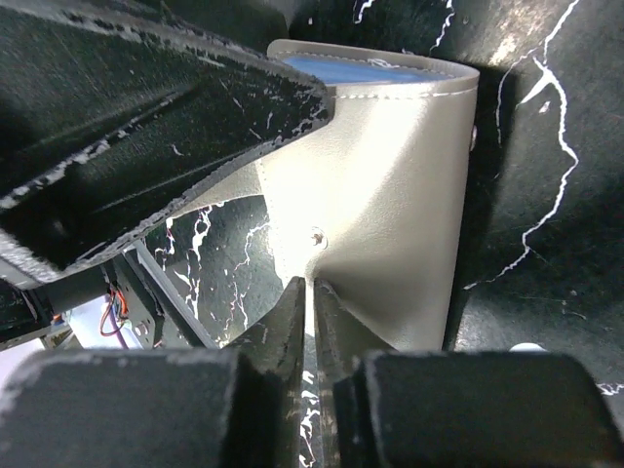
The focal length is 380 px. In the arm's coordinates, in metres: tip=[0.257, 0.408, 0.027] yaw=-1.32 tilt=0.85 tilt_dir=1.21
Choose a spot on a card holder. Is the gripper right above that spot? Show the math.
Card holder: at (390, 195)
Where the gripper would land: (340, 271)
Offset right in the image ≈ 0.035 m
Offset up in the image ≈ 0.046 m
Image right, in the arm's axes = (cos(yaw), sin(yaw)) = (cos(-1.32), sin(-1.32)) = (0.248, -0.969)
Image up, in the arm's axes = (-sin(yaw), cos(yaw)) = (0.969, 0.248)
Move = offset right × image right + offset up × image up = 0.035 × (0.248, -0.969) + 0.046 × (0.969, 0.248) = (0.053, -0.023) m
Target = tip + move = (0.257, 0.408) + (0.053, -0.023) = (0.310, 0.385) m
Length of the move = √(0.053² + (-0.023)²) = 0.058 m
Lined up (within 0.02 m)? 0.058 ≥ 0.02, so no
